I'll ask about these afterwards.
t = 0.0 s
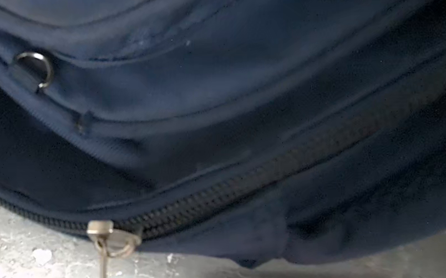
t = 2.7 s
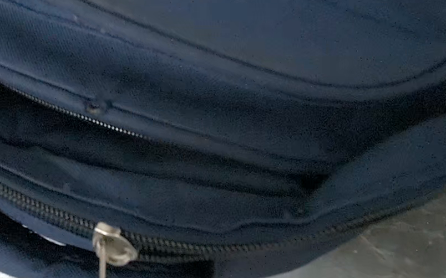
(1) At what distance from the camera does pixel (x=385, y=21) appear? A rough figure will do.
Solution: 6 inches
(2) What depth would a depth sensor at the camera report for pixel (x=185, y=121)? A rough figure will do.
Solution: 5 inches
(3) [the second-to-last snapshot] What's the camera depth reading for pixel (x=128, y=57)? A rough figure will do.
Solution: 5 inches
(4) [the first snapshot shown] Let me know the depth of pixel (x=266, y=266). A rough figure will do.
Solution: 7 inches
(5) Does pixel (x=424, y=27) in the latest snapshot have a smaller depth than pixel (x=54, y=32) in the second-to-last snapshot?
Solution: Nope
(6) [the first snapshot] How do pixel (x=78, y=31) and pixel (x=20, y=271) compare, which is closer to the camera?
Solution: Pixel (x=78, y=31)
